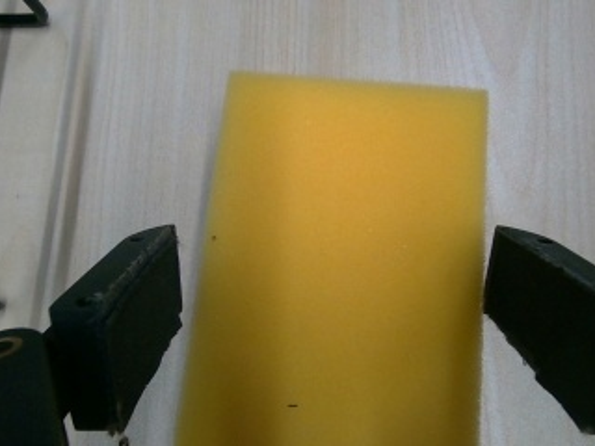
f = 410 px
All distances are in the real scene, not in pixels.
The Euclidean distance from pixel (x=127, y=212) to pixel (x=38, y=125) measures 4.8 centimetres.
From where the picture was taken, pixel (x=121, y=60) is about 14.9 centimetres away.
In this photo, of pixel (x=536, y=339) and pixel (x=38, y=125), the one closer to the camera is pixel (x=536, y=339).
